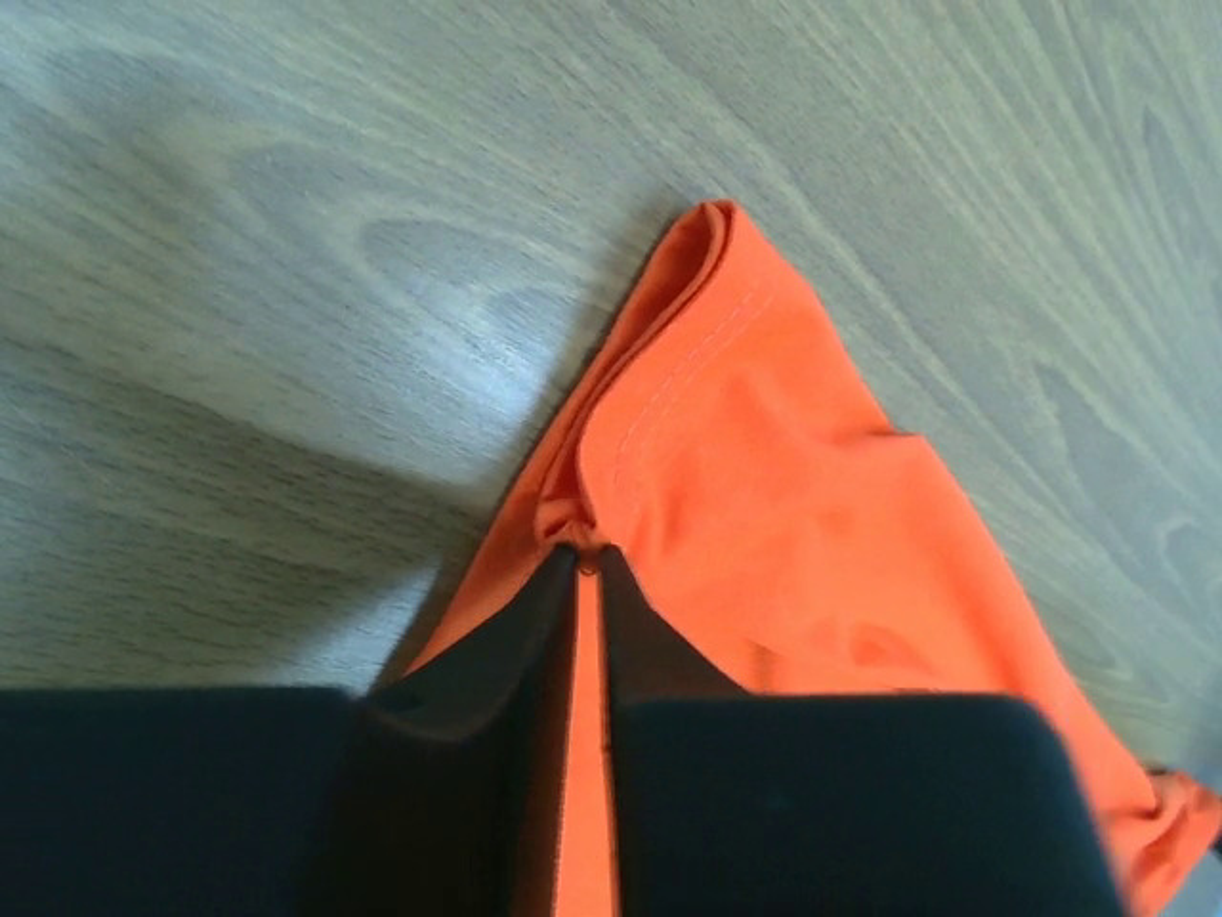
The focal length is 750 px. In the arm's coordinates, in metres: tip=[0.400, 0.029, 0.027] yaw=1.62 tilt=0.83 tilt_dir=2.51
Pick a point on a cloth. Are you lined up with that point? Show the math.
Cloth: at (799, 535)
Going straight down, the gripper lands at: (564, 537)
Offset right in the picture ≈ 0.072 m
Offset up in the picture ≈ -0.017 m
Picture right, in the arm's axes = (cos(yaw), sin(yaw)) = (cos(1.62), sin(1.62)) = (-0.049, 0.999)
Picture up, in the arm's axes = (-sin(yaw), cos(yaw)) = (-0.999, -0.049)
Move = offset right · picture right + offset up · picture up = 0.072 · (-0.049, 0.999) + (-0.017) · (-0.999, -0.049) = (0.013, 0.073) m
Target = tip + move = (0.400, 0.029) + (0.013, 0.073) = (0.413, 0.102) m
Length of the move = √(0.013² + 0.073²) = 0.074 m
Lined up (within 0.02 m)? 0.074 ≥ 0.02, so no
